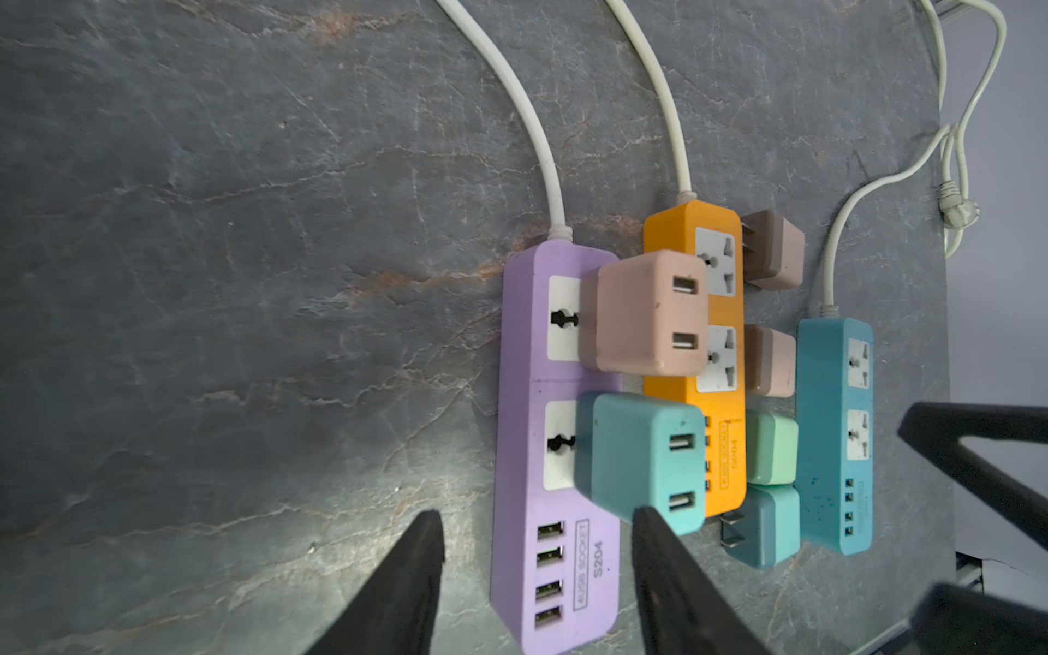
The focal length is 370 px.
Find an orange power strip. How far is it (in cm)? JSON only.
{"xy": [696, 228], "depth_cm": 19.9}
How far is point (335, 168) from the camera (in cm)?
14.8
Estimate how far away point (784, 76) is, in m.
0.307
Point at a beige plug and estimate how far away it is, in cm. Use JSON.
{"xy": [769, 353], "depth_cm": 23.1}
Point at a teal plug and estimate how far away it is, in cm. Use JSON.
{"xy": [642, 438], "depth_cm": 12.3}
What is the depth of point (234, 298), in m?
0.131
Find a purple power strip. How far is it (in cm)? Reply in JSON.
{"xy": [554, 621], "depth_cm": 15.0}
